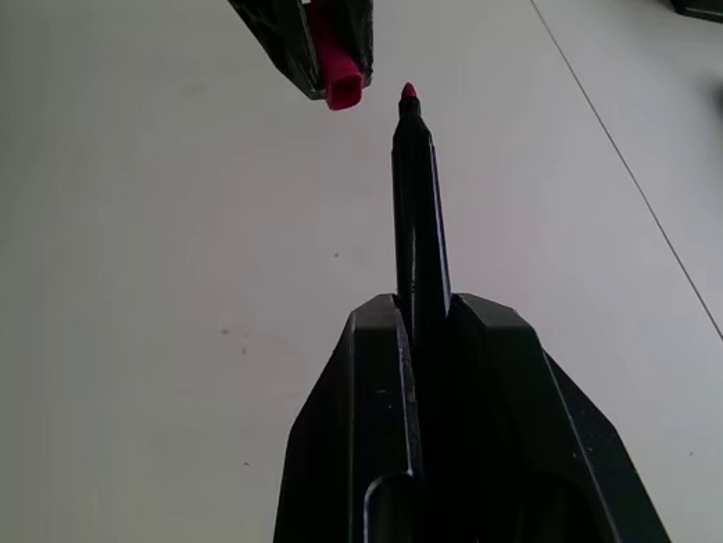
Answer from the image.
the depth at the marker @ (418, 207)? Report lengths in mm. Return JSON.
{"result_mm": 102}
the depth at the point at (219, 317)? Report lengths in mm. Return JSON.
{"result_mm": 209}
the depth at the point at (376, 385)? Report lengths in mm. Return JSON.
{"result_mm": 65}
the depth at the point at (249, 327)? Report lengths in mm. Return JSON.
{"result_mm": 211}
the depth at the point at (654, 202)? Report lengths in mm. Return JSON.
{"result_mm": 342}
